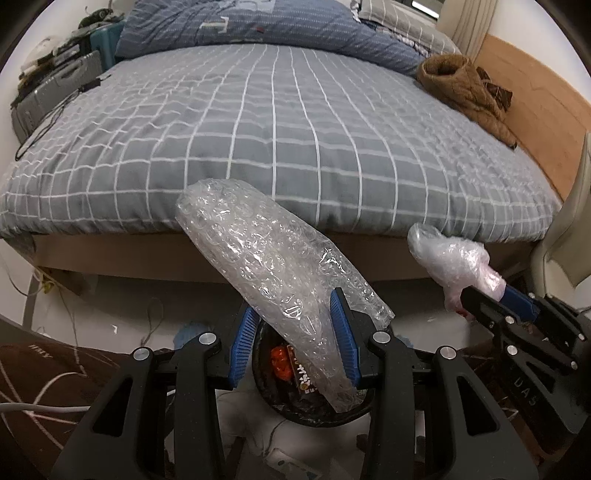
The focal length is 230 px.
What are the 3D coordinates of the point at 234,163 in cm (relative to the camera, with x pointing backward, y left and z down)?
(-22.2, 6.2, -8.3)

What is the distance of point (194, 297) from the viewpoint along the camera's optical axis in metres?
0.64

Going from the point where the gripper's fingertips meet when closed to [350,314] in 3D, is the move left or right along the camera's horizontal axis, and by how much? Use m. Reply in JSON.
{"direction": "right", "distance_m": 0.024}

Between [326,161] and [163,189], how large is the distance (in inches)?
7.18

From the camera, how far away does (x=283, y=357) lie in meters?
0.50

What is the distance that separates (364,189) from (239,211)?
0.17 meters

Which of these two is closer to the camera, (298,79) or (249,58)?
(298,79)

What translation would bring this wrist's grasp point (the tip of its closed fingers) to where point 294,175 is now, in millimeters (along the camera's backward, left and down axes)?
(-102, -1, -105)

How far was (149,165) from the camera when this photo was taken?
0.21m

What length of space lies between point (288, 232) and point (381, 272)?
1.166ft

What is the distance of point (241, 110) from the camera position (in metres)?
0.27

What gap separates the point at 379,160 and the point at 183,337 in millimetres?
605

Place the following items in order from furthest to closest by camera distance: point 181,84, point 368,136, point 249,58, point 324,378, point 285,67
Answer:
point 249,58 > point 285,67 > point 181,84 > point 368,136 > point 324,378

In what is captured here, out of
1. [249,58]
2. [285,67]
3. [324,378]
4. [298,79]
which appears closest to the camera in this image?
[324,378]

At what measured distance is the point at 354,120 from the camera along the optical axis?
0.999ft

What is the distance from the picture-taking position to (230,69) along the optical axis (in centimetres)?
40.2

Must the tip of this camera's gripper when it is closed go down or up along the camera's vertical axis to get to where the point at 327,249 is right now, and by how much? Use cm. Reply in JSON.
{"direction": "up", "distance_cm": 3.1}

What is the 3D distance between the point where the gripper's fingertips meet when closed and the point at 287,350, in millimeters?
441

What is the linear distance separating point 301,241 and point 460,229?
299mm

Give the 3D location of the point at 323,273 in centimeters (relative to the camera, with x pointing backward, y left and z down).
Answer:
(-12.2, -1.6, 1.7)

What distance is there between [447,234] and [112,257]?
563 mm

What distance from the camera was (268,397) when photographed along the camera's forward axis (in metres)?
0.32

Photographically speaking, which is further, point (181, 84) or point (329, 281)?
point (181, 84)

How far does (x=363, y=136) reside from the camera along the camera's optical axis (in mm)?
271

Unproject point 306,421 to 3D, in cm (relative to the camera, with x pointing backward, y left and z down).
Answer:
(-29.9, -2.1, 30.4)

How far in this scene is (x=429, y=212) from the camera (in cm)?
26.0

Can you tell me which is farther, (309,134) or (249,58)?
(249,58)
